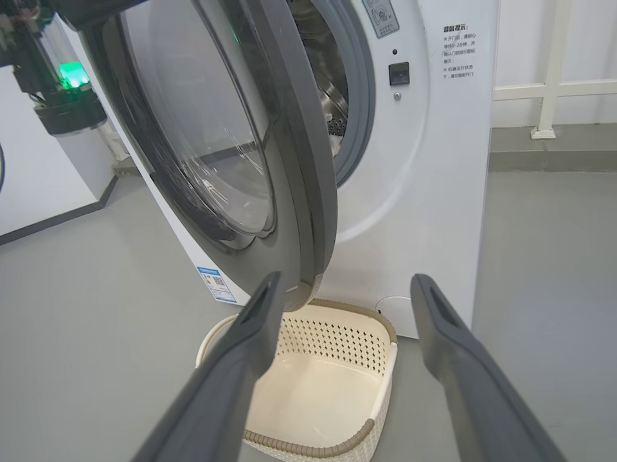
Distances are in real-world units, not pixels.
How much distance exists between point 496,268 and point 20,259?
1719 millimetres

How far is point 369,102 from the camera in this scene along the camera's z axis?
14.07 inches

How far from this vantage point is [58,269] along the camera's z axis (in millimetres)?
1158

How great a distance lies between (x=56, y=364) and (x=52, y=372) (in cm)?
2.0

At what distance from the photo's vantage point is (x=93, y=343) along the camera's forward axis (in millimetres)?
773

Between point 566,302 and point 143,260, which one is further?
point 143,260

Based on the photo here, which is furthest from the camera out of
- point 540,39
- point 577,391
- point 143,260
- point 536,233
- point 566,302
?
point 143,260

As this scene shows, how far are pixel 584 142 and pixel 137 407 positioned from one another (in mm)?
1286

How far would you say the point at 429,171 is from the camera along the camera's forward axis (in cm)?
35.2

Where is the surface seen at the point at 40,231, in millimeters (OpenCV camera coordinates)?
(-1275, 2, 1578)

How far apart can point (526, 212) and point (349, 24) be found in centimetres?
70.5

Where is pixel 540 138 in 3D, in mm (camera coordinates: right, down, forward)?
(703, -282, 874)

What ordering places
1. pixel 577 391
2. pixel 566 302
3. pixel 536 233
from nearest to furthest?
pixel 577 391 < pixel 566 302 < pixel 536 233

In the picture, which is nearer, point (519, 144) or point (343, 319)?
point (343, 319)

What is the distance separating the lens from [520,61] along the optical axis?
859mm

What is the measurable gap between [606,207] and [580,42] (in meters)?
0.471

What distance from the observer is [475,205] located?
0.351 metres

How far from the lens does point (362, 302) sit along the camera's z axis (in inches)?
20.90

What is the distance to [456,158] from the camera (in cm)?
33.1

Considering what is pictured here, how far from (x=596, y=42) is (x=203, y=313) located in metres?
1.256

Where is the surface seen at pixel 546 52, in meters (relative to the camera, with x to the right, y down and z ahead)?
(0.683, -0.517, 0.816)

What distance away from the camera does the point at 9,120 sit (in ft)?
4.096

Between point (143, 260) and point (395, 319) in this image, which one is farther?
point (143, 260)
